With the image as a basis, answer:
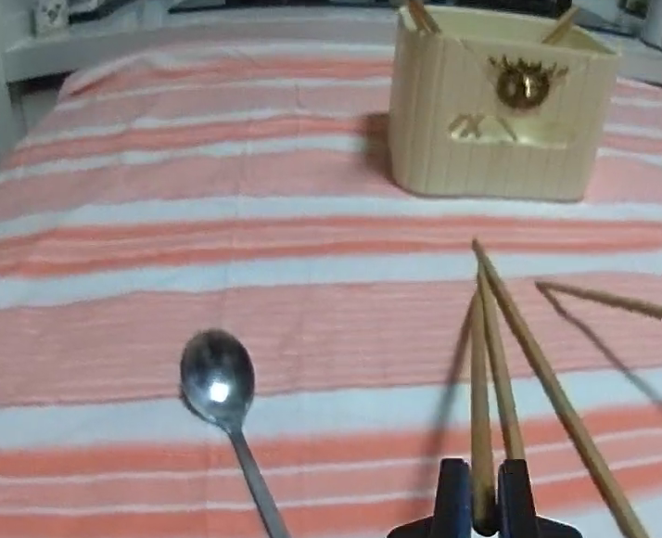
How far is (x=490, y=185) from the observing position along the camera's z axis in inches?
16.55

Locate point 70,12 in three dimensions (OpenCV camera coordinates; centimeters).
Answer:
(-45.3, -42.1, 81.2)

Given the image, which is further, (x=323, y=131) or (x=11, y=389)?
(x=323, y=131)

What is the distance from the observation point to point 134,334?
306mm

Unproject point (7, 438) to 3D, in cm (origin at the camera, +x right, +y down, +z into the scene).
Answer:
(-16.7, 7.6, 24.6)

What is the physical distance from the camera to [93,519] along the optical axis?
21.2 centimetres

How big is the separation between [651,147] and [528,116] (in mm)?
249

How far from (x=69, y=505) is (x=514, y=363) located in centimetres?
22.8

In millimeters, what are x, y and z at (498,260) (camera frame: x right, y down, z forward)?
(106, -6, 354)

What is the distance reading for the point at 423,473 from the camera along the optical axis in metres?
0.228

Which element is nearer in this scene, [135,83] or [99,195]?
[99,195]

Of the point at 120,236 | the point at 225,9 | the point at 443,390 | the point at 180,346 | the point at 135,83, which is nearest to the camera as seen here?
the point at 443,390

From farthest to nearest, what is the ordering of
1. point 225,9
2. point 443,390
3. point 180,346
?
point 225,9 > point 180,346 > point 443,390

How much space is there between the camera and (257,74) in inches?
26.44

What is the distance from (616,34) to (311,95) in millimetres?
559

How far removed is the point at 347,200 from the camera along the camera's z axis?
1.374ft

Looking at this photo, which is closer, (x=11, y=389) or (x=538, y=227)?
(x=11, y=389)

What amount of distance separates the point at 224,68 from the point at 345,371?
20.95 inches

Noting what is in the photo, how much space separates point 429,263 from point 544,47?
0.172 meters

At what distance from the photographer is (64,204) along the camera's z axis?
0.426 metres

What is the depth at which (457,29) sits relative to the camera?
0.464 meters

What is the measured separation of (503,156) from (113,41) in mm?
596

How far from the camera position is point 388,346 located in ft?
0.964
